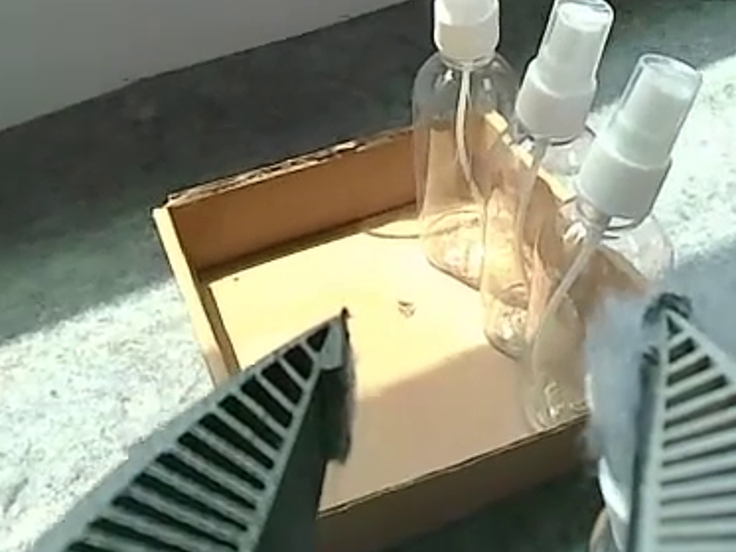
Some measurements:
Point x=16, y=103 — depth? In centimeters, please. No need to be exact. Number only. 47
Guess how far point x=703, y=22 is from the lens. In centimeters, please. No need to be exact. Number only. 46
distance camera point x=715, y=292
In centimeters, please. No need to be exact. Number only. 34
Guess how far point x=472, y=273 is from the lens. In centimeters, please. No need to be exact. Number only. 35
Give me the depth of point x=713, y=138. In centimeters, please. No need to be exact. Number only. 39
Point x=703, y=22 and point x=705, y=215: distance? In centimeters, please. No need to be exact. Number only. 15
What's the spatial distance between point x=472, y=273 and point x=304, y=304? In centimeters, please. No need to be exact. Number only. 7
what depth is point x=304, y=304 at
In centimeters, please. No need to be exact. Number only. 35
